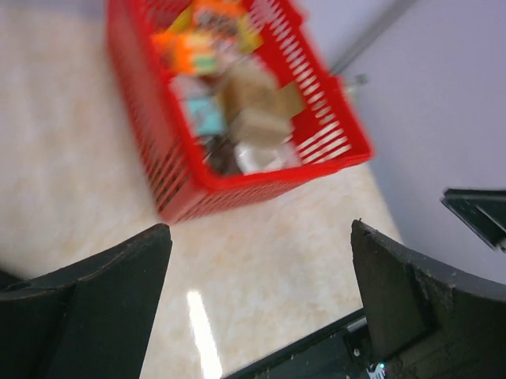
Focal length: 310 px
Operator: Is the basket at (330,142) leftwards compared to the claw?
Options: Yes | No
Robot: No
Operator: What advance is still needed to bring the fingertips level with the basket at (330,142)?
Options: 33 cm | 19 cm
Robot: 33 cm
